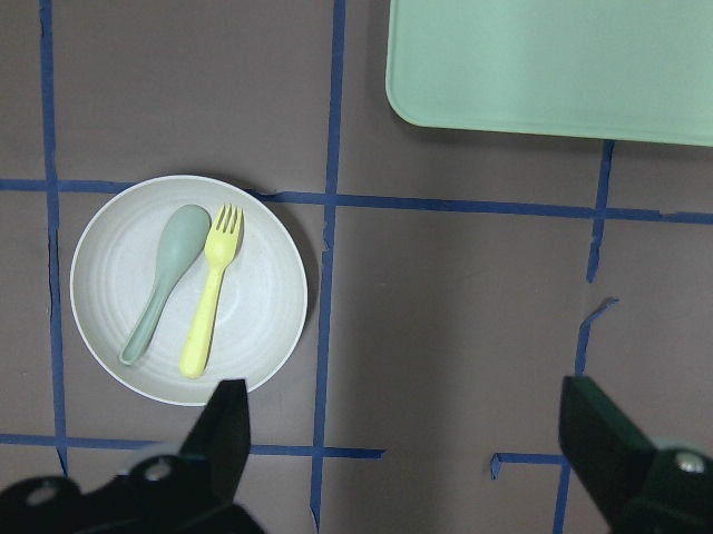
My fingers reach the mint-green rectangular tray at (603, 69) once I move 180 mm to the right, 142 mm up and 317 mm forward.
